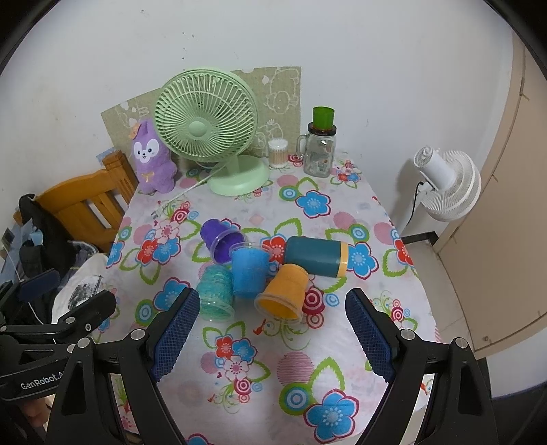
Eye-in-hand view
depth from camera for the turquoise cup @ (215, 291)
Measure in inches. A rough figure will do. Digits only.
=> 12
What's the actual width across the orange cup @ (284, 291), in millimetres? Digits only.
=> 60
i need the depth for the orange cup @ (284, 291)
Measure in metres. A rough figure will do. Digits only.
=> 0.30
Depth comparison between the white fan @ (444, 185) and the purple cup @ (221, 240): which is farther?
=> white fan
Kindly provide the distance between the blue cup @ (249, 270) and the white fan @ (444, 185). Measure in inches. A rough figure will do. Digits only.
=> 28
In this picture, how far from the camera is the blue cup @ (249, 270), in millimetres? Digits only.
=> 332
